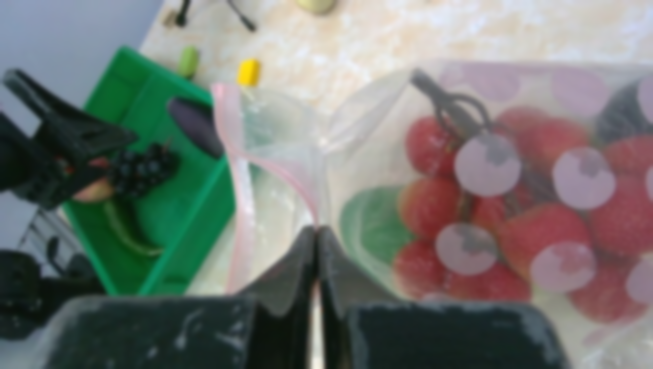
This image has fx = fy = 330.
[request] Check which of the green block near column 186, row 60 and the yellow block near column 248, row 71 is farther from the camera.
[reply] The green block, it's more distant.
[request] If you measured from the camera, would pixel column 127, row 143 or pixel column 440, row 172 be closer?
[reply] That's pixel column 440, row 172.
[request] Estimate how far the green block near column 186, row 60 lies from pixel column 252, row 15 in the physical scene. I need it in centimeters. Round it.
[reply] approx 13 centimetres
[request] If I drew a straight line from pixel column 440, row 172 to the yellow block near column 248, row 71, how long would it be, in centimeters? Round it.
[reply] Approximately 35 centimetres.
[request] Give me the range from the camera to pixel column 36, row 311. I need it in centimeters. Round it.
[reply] Estimated at 38 centimetres.
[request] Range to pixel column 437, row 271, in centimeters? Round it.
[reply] Estimated at 15 centimetres.
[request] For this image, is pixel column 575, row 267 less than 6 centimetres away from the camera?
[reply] No
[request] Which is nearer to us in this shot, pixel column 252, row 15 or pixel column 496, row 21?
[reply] Pixel column 496, row 21 is in front.
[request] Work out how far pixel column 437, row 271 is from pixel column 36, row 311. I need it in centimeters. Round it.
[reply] Roughly 46 centimetres.
